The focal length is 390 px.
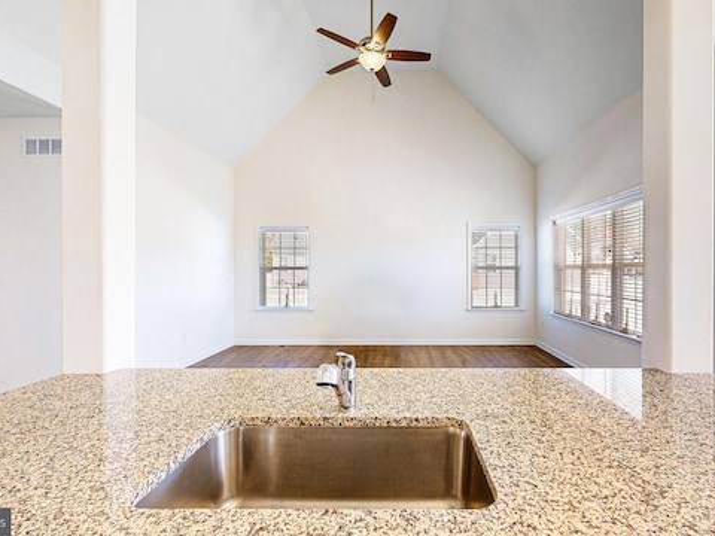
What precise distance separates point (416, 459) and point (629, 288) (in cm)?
349

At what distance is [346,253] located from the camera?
6131mm

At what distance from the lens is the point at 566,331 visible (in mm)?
4758

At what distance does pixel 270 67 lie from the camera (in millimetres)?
4921

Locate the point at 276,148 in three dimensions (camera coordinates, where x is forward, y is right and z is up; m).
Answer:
(6.20, -1.20, 1.84)

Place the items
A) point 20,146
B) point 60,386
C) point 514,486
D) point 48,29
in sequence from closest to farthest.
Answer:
point 514,486 < point 60,386 < point 48,29 < point 20,146

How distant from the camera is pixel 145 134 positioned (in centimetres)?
425

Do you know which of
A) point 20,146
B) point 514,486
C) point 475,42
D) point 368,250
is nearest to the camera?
point 514,486

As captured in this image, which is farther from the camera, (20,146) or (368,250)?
(368,250)

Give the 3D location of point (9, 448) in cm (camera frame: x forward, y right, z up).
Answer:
(86, -68, -36)

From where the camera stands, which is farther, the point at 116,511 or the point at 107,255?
the point at 107,255

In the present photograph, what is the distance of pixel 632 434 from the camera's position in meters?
0.79

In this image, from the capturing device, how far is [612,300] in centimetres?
373

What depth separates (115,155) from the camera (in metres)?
1.45

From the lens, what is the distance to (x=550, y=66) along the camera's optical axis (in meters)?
3.69

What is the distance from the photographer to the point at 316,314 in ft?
20.4

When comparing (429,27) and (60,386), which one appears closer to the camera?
(60,386)

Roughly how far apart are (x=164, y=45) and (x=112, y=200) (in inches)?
115

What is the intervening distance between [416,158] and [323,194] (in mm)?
1525

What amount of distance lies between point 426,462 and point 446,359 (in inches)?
173

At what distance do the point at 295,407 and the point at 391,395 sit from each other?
27 cm

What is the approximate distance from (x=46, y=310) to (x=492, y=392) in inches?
157

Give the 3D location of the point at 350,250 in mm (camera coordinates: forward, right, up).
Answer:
(6127, -67, 264)
